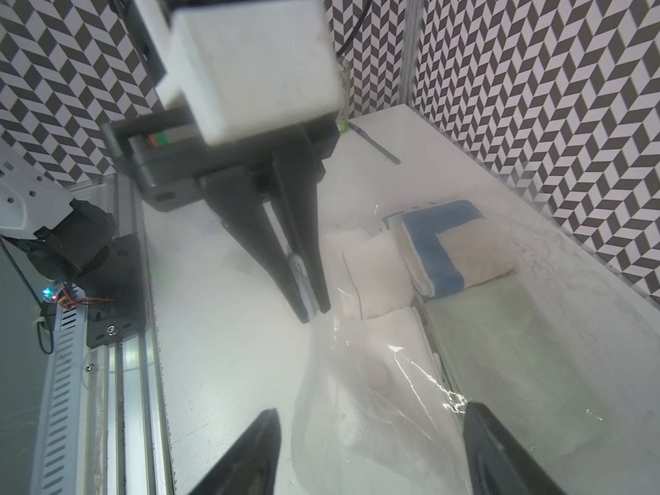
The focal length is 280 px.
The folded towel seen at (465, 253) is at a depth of 47.7 centimetres.
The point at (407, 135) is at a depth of 72.4 centimetres.
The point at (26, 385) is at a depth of 37.0 centimetres.
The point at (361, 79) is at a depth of 72.2 centimetres.
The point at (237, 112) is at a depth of 6.7 centimetres.
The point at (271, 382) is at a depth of 36.3 centimetres.
